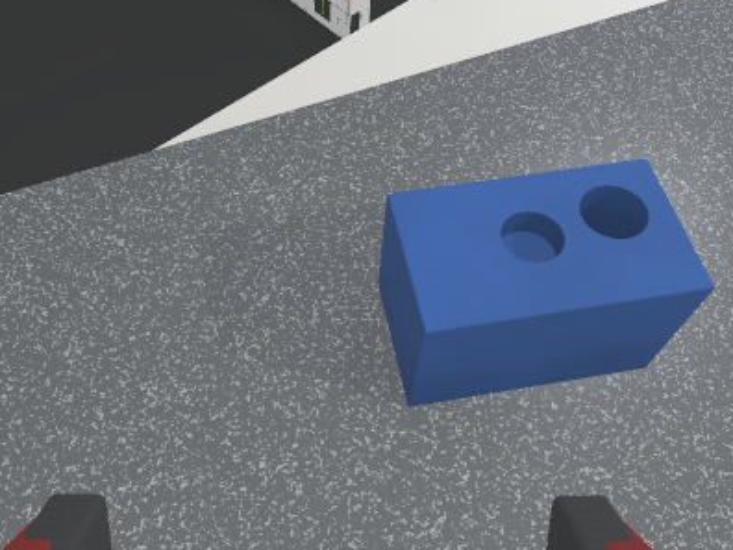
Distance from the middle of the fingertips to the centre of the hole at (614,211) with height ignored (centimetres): 15.7
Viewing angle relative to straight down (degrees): 35
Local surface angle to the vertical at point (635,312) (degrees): 0
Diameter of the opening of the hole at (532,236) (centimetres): 2.1
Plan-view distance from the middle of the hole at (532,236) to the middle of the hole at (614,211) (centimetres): 3.1
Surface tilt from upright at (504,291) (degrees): 90
